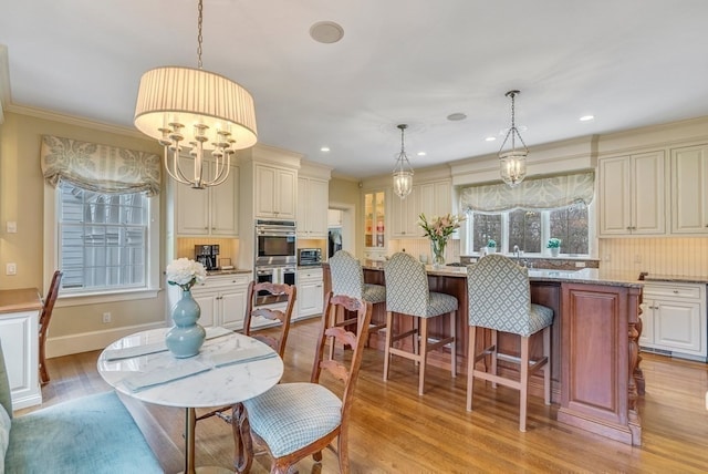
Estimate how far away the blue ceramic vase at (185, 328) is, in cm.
165.8
